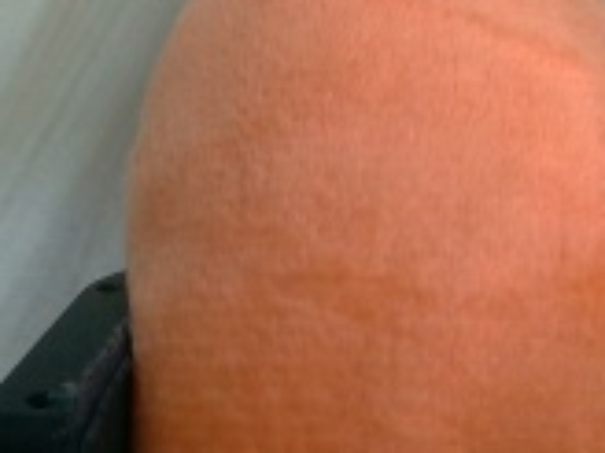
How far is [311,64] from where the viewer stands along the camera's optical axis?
7.8 cm

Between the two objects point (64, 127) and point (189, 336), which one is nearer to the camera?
point (189, 336)

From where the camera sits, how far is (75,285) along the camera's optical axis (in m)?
0.15

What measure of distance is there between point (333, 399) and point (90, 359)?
0.02 m

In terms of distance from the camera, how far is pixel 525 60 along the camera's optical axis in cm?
7.8

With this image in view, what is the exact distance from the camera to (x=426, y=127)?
0.244 ft

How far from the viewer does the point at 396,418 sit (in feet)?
0.21

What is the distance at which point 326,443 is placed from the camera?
0.07 metres

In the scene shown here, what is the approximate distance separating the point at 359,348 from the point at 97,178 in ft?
0.34

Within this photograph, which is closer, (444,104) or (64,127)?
(444,104)

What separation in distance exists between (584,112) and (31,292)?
0.11 m

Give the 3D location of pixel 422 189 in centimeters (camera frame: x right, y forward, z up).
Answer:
(1.1, 7.2, 0.3)

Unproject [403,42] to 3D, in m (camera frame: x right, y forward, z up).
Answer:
(0.010, 0.078, 0.018)

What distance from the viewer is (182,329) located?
74 millimetres

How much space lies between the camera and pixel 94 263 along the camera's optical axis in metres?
0.15

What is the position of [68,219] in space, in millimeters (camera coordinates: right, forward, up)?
(-44, 157, 1)

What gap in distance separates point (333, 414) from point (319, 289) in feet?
0.04

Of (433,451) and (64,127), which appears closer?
(433,451)

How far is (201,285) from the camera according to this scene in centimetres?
7.4
